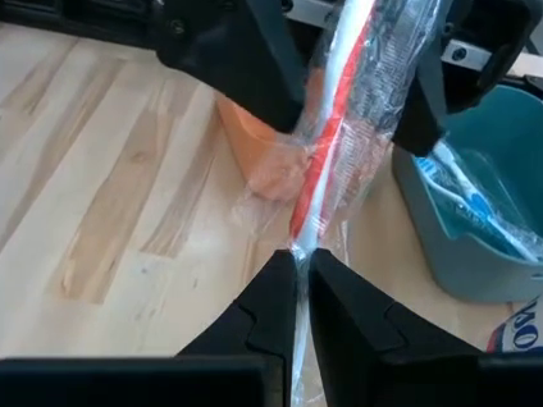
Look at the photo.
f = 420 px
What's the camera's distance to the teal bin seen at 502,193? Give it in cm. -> 42.0cm
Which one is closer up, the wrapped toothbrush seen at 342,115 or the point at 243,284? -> the wrapped toothbrush seen at 342,115
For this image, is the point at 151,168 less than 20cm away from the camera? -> no
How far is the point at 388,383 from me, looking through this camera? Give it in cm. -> 5.6cm
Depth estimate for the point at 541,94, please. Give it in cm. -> 53.0cm
